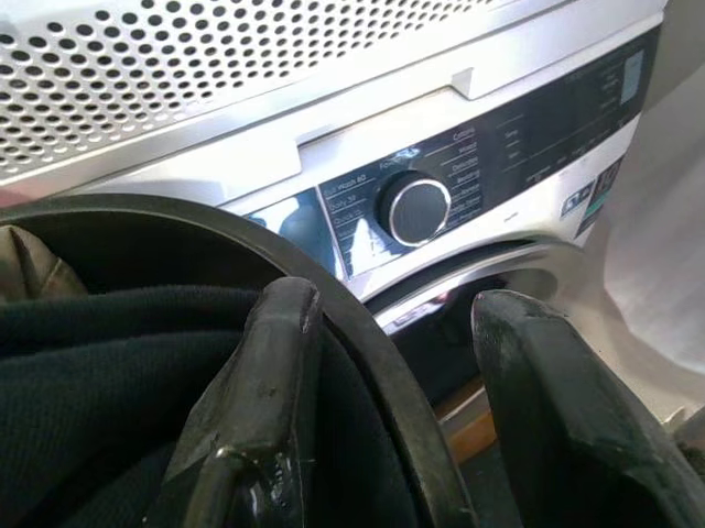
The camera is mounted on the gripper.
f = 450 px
From the camera, how far is the point at x=516, y=42? No need to be exact. 29 centimetres
Please report the distance between the lens and the point at x=386, y=444. No need to be exact. 9 centimetres
I'd like the distance from the camera to the point at x=235, y=260. No need to be exact. 16 centimetres
From the camera's point of view, which is nearer: the point at x=628, y=35 or the point at x=394, y=499? the point at x=394, y=499
Determine the distance from the point at x=516, y=42 to the point at x=386, y=444. No need to be exact. 29 centimetres
From the camera, how far is the point at x=689, y=161? No need to be exact. 45 centimetres
Please tell me the depth of the point at x=28, y=263 as seen from the camera. No need to be exact. 19 centimetres
How far do you reckon the point at x=235, y=260 is from the point at x=394, y=499? No need to be exact. 10 centimetres
